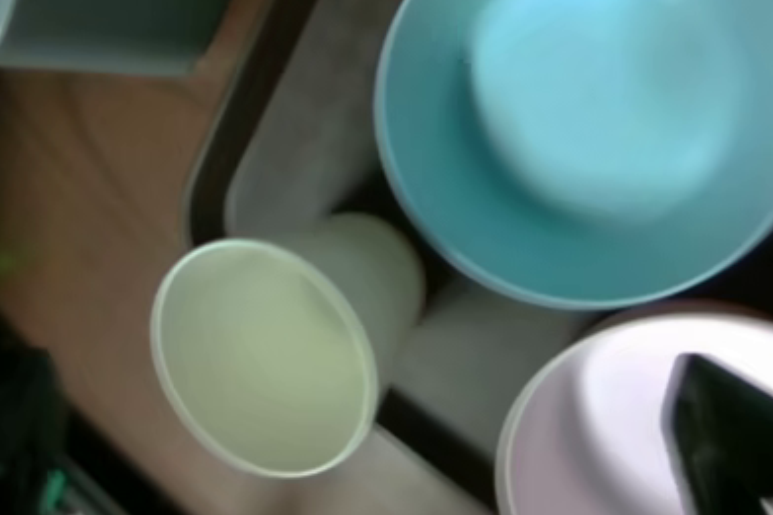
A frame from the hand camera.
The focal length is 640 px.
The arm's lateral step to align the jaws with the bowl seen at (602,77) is 8.2 cm right.
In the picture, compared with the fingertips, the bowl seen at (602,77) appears higher.
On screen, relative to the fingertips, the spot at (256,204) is higher.
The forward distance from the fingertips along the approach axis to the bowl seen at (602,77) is 14.0 cm.
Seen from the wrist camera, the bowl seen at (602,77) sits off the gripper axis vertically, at 1.0 cm up.
